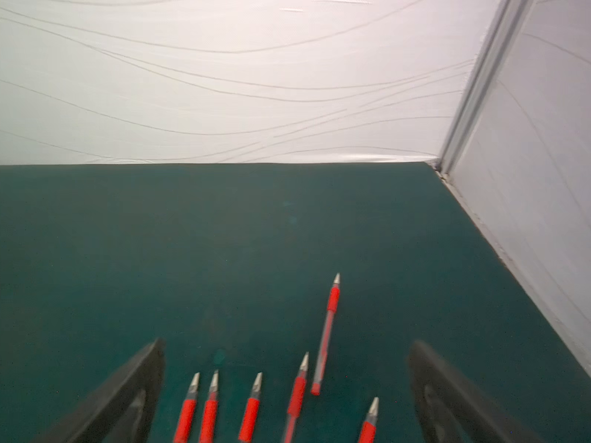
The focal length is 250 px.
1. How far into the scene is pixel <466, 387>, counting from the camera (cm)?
I'd estimate 7.5 cm.
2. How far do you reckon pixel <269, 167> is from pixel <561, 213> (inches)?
18.5 in or so.
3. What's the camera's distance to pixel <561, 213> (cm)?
It's 34.4 cm away.
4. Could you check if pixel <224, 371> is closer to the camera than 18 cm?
No
